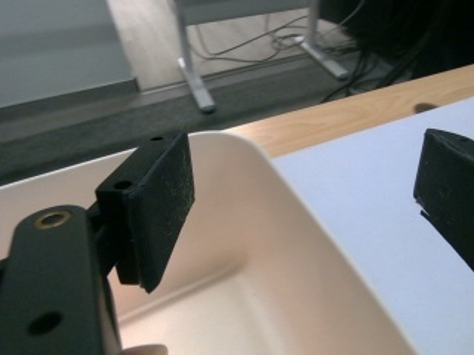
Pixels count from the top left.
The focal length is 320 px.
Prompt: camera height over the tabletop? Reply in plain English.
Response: It's 26.2 cm up.

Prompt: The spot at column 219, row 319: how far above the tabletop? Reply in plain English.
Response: Its height is 0.0 cm.

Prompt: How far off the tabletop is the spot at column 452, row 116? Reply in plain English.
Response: It's 1.6 cm up.

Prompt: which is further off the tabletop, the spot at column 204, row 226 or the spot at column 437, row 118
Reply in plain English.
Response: It's the spot at column 204, row 226.

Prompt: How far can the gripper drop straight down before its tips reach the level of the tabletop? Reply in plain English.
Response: The tips are 19.2 cm up.

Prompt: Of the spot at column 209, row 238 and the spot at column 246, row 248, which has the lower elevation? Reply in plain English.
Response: The spot at column 246, row 248 is lower.

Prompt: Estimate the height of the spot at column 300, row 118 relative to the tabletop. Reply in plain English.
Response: Its height is 0.0 cm.

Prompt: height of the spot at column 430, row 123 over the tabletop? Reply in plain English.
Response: Its height is 1.6 cm.

